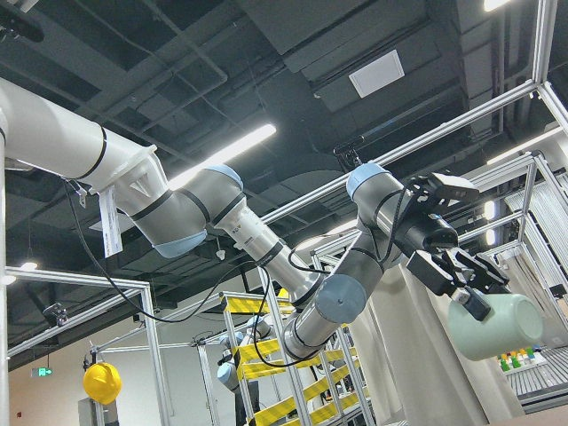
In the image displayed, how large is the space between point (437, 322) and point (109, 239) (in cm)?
149.2

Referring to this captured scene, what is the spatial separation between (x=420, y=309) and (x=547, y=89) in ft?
3.319

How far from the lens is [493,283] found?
50.5cm

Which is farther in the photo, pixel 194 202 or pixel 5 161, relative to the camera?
pixel 194 202

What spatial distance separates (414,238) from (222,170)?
0.583 metres

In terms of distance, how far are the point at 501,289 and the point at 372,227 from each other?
0.748 ft

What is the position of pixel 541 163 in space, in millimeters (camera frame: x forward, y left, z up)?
(1797, -1126, 210)

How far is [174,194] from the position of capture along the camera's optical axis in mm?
928

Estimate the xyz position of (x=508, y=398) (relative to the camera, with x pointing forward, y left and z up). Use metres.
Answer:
(1.610, -0.882, -0.735)

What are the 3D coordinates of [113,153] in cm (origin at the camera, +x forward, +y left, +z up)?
(81.4, 34.1, 11.4)

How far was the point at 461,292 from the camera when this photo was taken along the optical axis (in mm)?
473

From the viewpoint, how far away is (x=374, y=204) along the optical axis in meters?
0.642

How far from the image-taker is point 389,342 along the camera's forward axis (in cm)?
194.6

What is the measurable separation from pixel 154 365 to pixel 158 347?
0.077 meters

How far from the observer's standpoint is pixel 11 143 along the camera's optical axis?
0.659 metres

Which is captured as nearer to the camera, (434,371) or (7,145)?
(7,145)

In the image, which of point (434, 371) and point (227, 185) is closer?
point (227, 185)

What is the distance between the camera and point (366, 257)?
2.245 ft

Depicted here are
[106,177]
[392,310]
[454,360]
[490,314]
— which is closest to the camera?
[490,314]

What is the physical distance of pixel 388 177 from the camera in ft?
2.184

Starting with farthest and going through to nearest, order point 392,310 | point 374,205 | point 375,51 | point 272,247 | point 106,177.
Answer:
point 375,51 > point 392,310 > point 272,247 > point 106,177 > point 374,205

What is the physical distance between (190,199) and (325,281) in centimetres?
42.0

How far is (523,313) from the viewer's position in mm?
439
